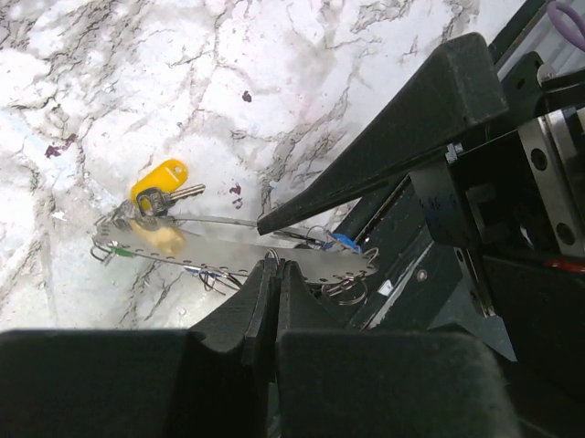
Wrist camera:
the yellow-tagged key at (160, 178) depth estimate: 27.9 centimetres
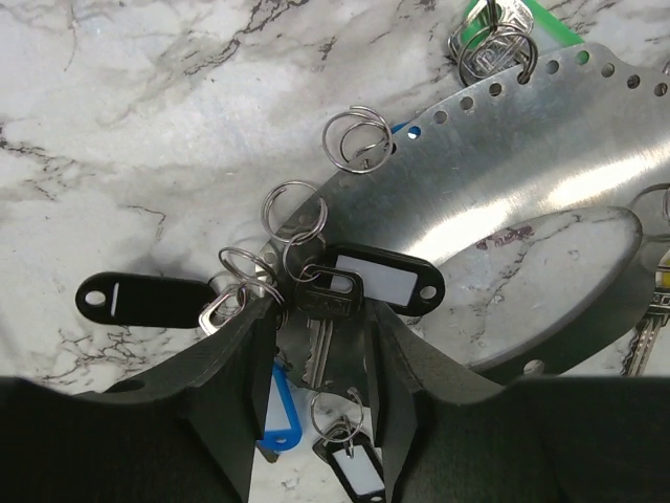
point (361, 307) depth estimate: 15.1 centimetres
